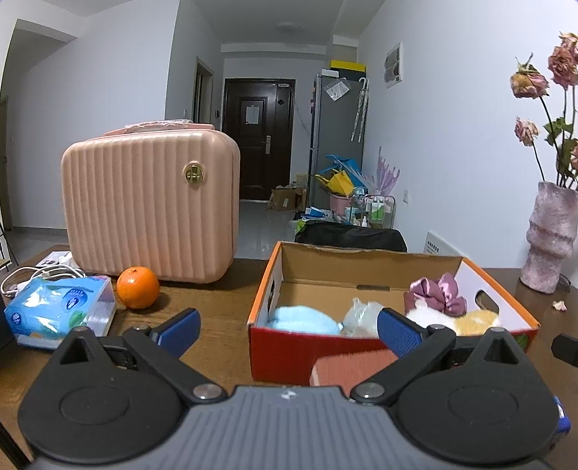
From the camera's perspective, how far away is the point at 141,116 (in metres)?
2.210

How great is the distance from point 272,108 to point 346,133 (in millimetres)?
1993

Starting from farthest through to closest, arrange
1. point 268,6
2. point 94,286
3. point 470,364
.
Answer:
1. point 268,6
2. point 94,286
3. point 470,364

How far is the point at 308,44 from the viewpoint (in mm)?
3637

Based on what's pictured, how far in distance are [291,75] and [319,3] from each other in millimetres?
1776

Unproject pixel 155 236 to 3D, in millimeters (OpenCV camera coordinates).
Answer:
(-196, 1, 375)

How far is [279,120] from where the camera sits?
4.311 m

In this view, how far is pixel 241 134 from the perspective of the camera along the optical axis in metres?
4.367

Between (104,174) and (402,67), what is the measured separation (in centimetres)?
209.0

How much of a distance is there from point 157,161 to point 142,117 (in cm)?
245.0

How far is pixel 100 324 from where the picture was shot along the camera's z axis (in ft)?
0.846

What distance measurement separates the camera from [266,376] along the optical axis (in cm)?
24.0

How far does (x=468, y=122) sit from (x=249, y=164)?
388.9 cm

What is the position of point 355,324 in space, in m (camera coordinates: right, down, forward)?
(0.069, 0.092, 0.270)

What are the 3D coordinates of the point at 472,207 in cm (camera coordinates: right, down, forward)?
(79.4, -12.5, 101.3)

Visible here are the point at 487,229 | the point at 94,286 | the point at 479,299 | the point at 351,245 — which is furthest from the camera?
the point at 351,245

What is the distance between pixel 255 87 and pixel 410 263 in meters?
4.511

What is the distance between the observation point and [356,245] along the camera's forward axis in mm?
1188

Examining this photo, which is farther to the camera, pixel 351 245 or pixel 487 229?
pixel 351 245

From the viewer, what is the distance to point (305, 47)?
12.132ft

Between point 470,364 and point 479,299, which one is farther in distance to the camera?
point 479,299

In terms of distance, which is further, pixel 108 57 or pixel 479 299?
pixel 108 57

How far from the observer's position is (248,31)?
320.2 cm
